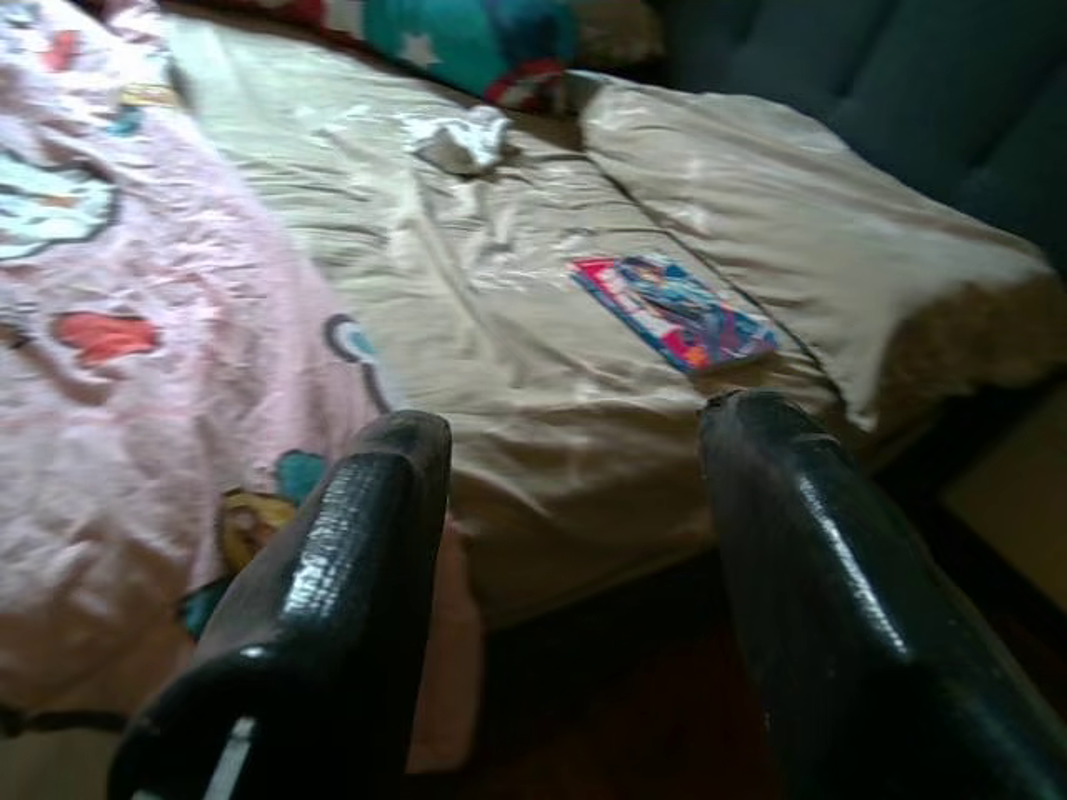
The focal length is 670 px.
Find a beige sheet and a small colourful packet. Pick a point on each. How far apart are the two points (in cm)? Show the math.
Beige sheet: at (502, 300), depth ≈ 70.6 cm
Small colourful packet: at (677, 314), depth ≈ 76.7 cm
Difference across the image ≈ 19.9 cm
Depth difference = 76.7 − 70.6 = 6.1 cm
Total distance = √(difference across the image² + depth difference²) = √(19.9² + 6.1²) = 20.8 cm
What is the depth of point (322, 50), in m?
1.09
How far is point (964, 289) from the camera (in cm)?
78.4
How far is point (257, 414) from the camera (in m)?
0.48
